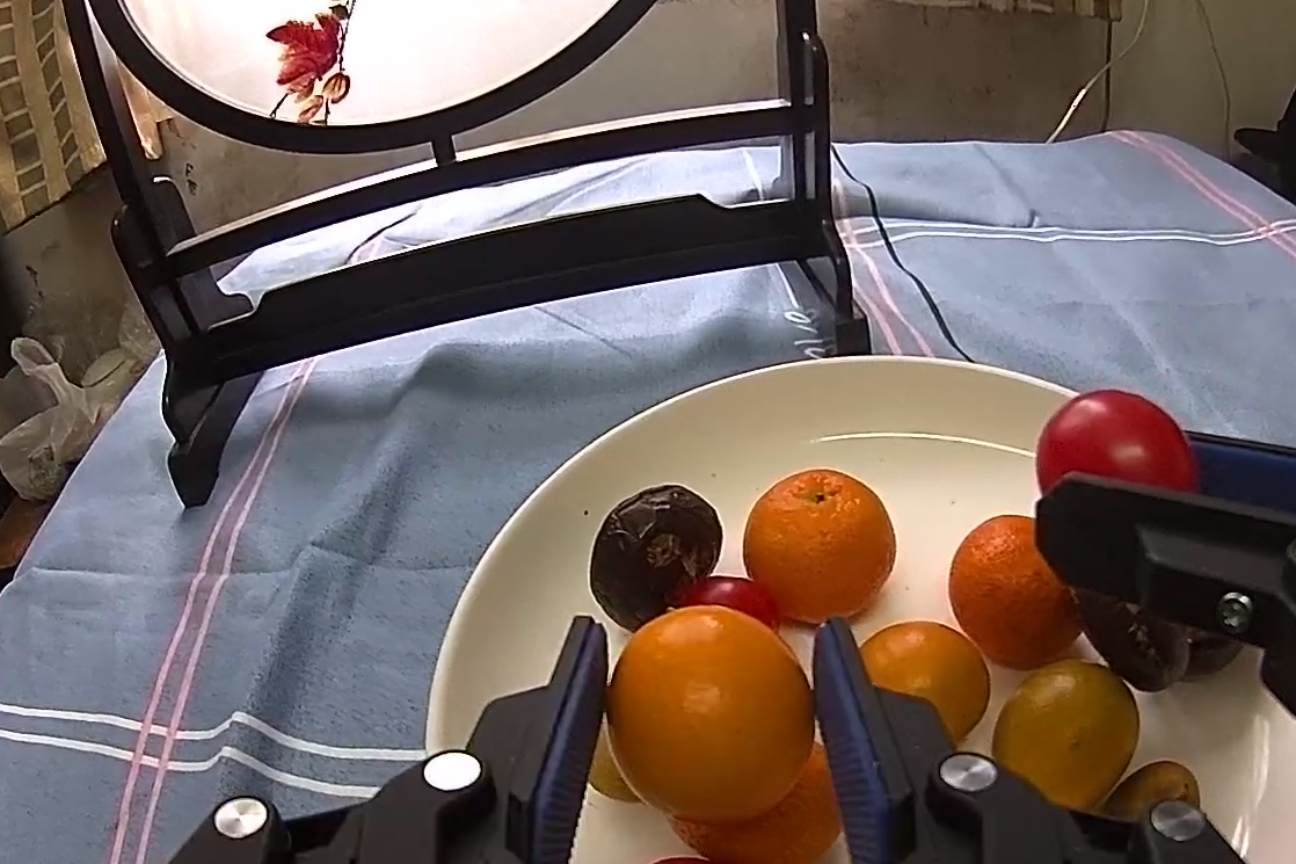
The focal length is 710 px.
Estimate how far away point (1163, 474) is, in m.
0.10
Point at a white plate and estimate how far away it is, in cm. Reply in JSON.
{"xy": [904, 420], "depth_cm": 25.8}
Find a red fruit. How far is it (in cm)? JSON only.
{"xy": [1113, 437], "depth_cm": 10.0}
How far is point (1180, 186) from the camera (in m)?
0.47
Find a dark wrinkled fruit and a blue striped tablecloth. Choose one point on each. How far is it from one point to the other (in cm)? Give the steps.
Dark wrinkled fruit: at (655, 553), depth ≈ 18.8 cm
Blue striped tablecloth: at (255, 629), depth ≈ 22.5 cm
Offset in the image plane ≈ 16.1 cm
Depth offset = 22.5 - 18.8 = 3.7 cm
Straight-line distance = sqrt(offset in the image plane^2 + depth offset^2) = sqrt(16.1^2 + 3.7^2) = 16.5 cm
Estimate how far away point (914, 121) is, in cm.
95.0
